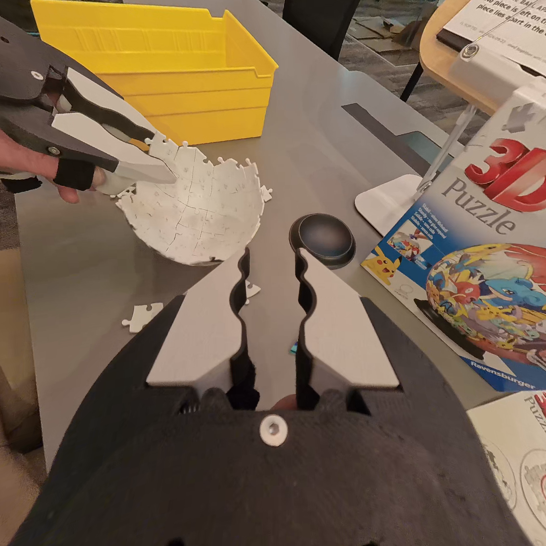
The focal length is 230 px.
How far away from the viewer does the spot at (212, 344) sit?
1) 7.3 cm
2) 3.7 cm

1) 7.3 cm

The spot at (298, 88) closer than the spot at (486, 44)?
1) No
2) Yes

1) No

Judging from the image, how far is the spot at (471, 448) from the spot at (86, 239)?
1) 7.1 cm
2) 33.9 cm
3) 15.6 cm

2) 33.9 cm

